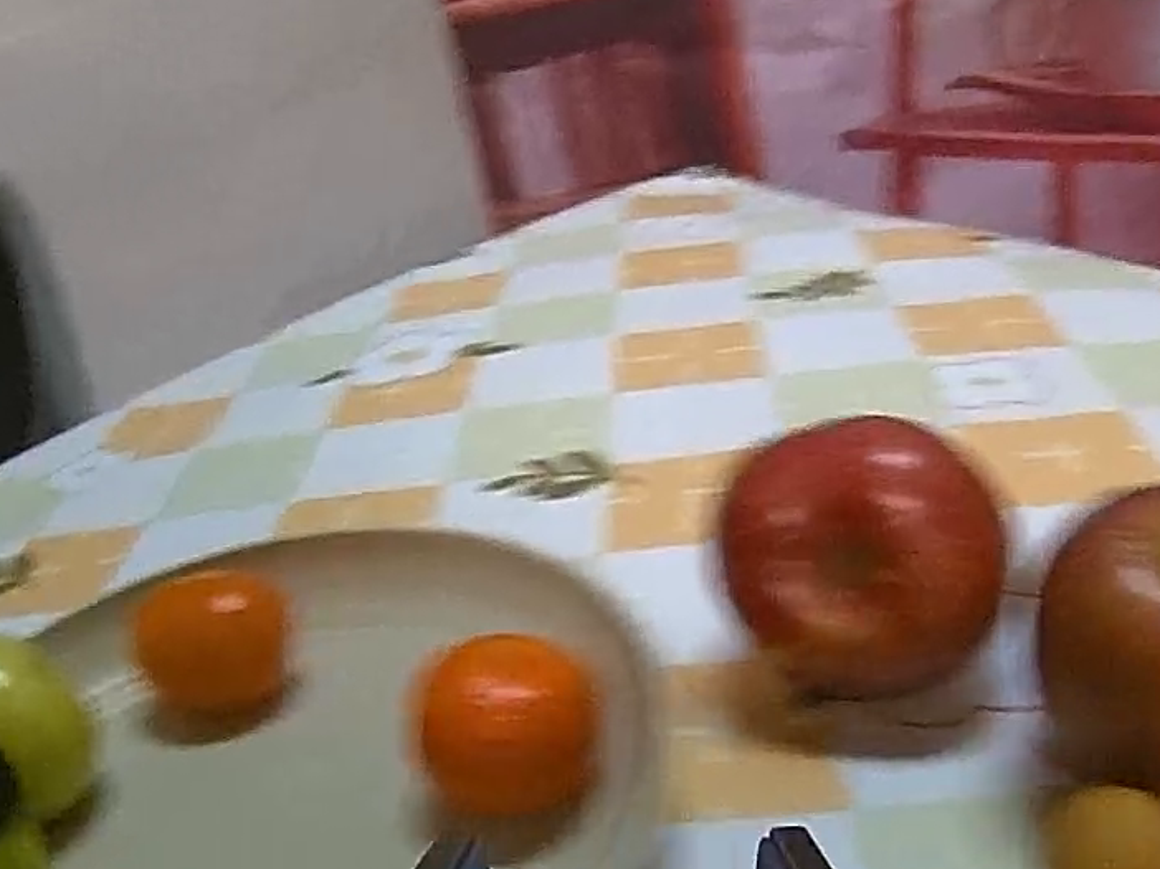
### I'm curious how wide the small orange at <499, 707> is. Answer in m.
Approx. 0.036 m.

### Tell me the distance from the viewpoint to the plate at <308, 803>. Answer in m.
Approx. 0.270 m.

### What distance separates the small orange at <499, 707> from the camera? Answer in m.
Approx. 0.237 m.

